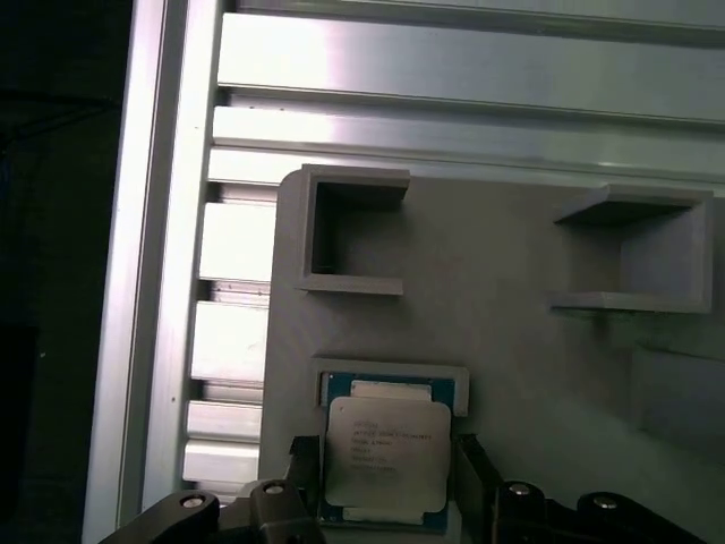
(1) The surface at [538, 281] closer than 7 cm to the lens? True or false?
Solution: false
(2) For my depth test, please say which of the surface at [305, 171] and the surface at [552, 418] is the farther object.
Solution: In terms of distance to the camera, between the surface at [305, 171] and the surface at [552, 418] the larger belongs to the surface at [552, 418].
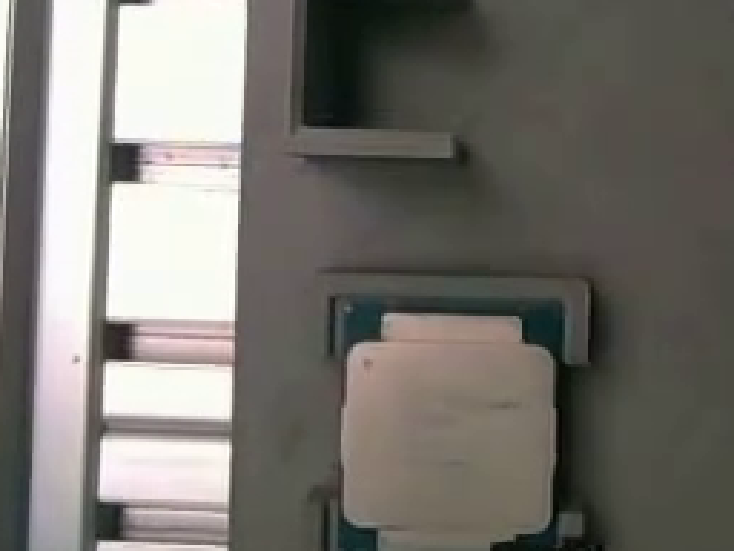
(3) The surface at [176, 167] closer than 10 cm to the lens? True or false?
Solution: false
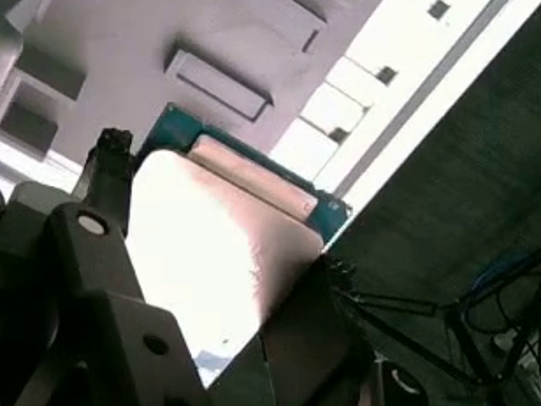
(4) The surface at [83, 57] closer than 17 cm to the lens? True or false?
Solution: false
